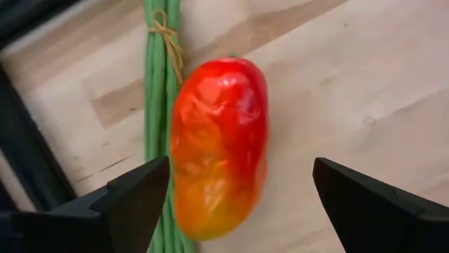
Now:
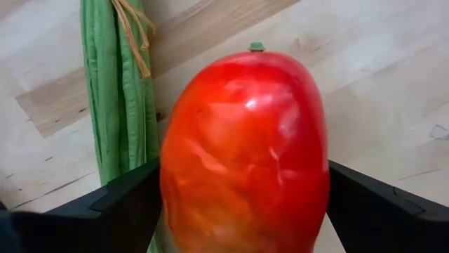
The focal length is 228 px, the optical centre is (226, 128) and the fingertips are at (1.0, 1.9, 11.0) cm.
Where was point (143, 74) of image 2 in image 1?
[178, 82]
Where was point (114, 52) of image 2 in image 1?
[163, 69]
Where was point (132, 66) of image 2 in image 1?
[173, 77]
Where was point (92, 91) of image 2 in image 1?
[147, 92]
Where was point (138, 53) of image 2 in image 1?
[177, 69]
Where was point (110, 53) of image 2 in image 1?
[161, 69]
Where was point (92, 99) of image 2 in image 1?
[146, 97]
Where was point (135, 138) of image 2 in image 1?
[171, 122]
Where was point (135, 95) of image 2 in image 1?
[173, 95]
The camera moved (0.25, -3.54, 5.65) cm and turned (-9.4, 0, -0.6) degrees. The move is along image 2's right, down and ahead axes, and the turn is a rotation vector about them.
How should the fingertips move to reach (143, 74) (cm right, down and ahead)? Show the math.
Match in image 1: (178, 82)
Lens distortion: small
Without the rotation = (178, 82) rotated by (9.4, 0, 0.6) degrees = (176, 41)
Shift in x = 176 - 143 = 33 px
Pixels from centre = 176 - 226 = -50 px
Depth = (focal length * move right - pixels from centre * move ahead) / shift = (228 * 0.25 - (-50) * 5.65) / 33 = (57 - (-282.5)) / 33 = 339.5 / 33 = 10.3 cm
Right of the camera = (x - centre x) * depth / focal length = (143 - 226) * 10.3 / 228 = -3.7 cm
Down from the camera = (y - centre y) * depth / focal length = (74 - 128) * 10.3 / 228 = -2.4 cm
Offset = (right, down, depth) - fingertips = (-3.7, -2.4, 10.3) - (1.0, 1.9, 11.0) = (-4.7, -4.3, -0.7) cm
Is that point where the fingertips would close? no
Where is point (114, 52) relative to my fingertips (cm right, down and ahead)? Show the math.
Match in image 1: (163, 69)
Lens distortion: small
Without the rotation = (163, 69) rotated by (9.4, 0, 0.6) degrees = (160, 26)
Shift in x = 160 - 114 = 46 px
Pixels from centre = 160 - 226 = -66 px
Depth = (focal length * move right - pixels from centre * move ahead) / shift = (228 * 0.25 - (-66) * 5.65) / 46 = (57 - (-372.9)) / 46 = 429.9 / 46 = 9.3 cm
Right of the camera = (x - centre x) * depth / focal length = (114 - 226) * 9.3 / 228 = -4.6 cm
Down from the camera = (y - centre y) * depth / focal length = (52 - 128) * 9.3 / 228 = -3.1 cm
Offset = (right, down, depth) - fingertips = (-4.6, -3.1, 9.3) - (1.0, 1.9, 11.0) = (-5.6, -5.0, -1.7) cm
Is that point where the fingertips would close? no
